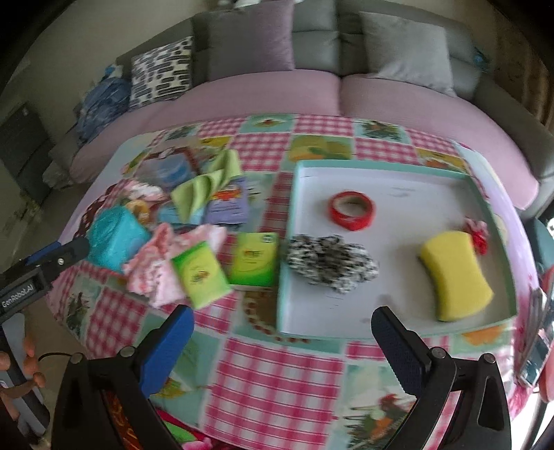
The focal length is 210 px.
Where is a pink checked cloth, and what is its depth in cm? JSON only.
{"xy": [277, 381], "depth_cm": 17.5}
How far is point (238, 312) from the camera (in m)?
0.22
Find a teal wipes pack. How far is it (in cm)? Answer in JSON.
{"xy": [114, 239], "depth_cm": 19.5}
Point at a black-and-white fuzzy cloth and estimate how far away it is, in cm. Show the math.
Location: (332, 263)
Edges: (324, 285), (340, 235)
Apparent size = √((340 - 324)² + (285 - 235)²) = 52 px
Physical size ≈ 5.4 cm
Depth = focal length · physical size / apparent size = 210 · 5.4 / 52 = 21.8 cm
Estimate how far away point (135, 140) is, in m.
0.52
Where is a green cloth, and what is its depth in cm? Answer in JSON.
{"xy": [204, 187], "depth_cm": 26.8}
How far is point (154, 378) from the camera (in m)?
0.06
